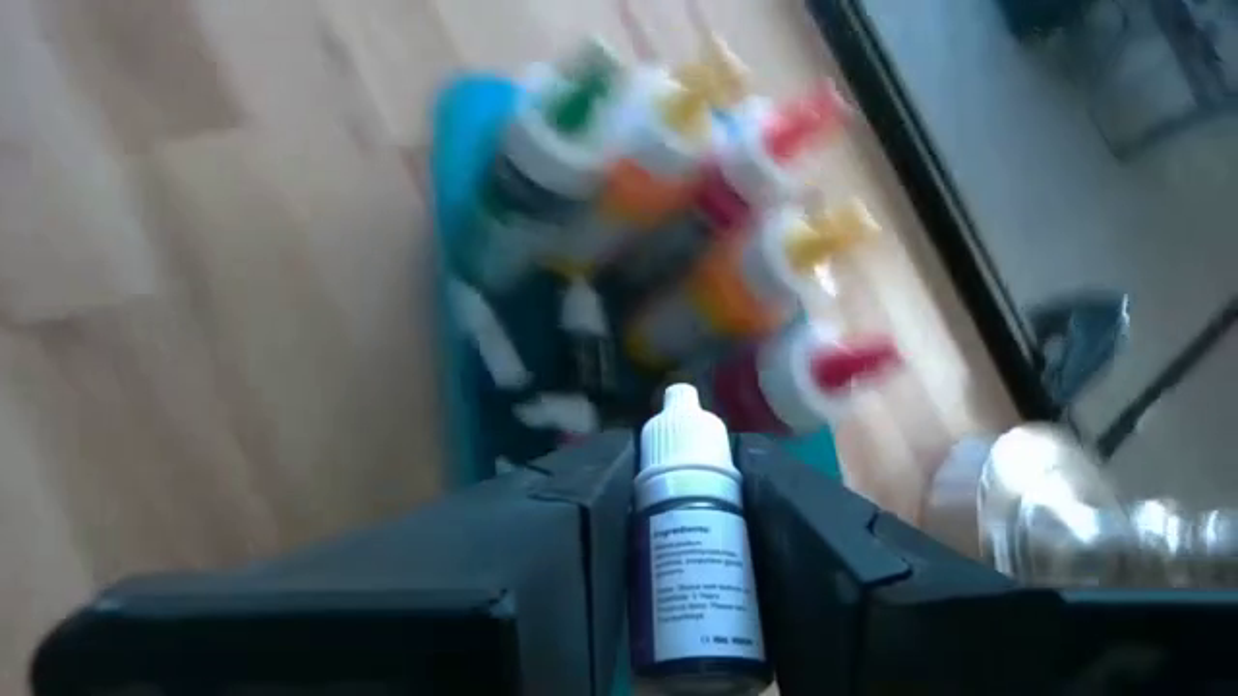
[request] Can you estimate how wide the printed label actually is? I need it in cm. Number only.
[reply] 1.4
[request] Compute the depth of the printed label in camera coordinates. I need it in cm. Number only.
[reply] 8.3
